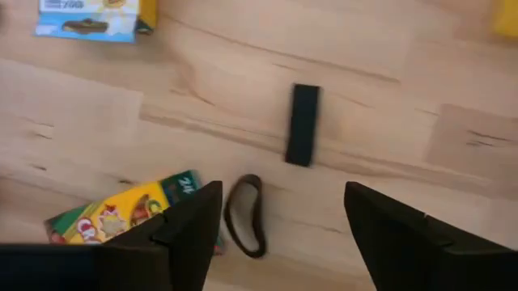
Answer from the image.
Pick the one farther from the gripper's fingertips: the straight black clip at (303, 124) or the crayon box at (122, 213)?
Answer: the crayon box
In the displayed image, does the straight black clip at (303, 124) lie down or up relative to the looped black clip at (247, 213)?
Answer: up
which direction does the crayon box at (122, 213) need to be dragged to reach the looped black clip at (247, 213), right or left?
Answer: right
